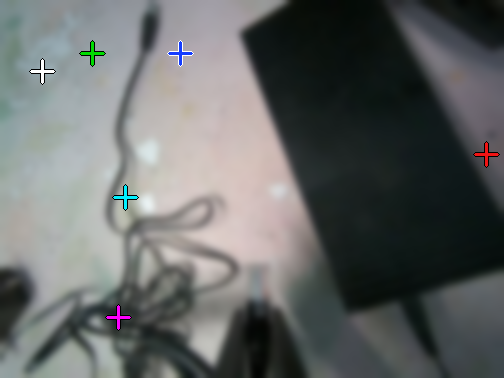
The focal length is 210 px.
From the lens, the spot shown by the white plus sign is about 20.5 cm away.
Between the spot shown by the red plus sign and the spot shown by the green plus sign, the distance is 28.1 cm.
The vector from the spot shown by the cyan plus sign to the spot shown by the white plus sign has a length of 15.5 cm.
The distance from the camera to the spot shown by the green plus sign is 18.9 cm.
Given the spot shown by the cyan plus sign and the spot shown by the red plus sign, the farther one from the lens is the spot shown by the cyan plus sign.
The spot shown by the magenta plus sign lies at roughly 13.6 cm from the camera.
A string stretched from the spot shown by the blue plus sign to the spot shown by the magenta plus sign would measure 17.7 cm.
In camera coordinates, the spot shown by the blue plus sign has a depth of 16.2 cm.
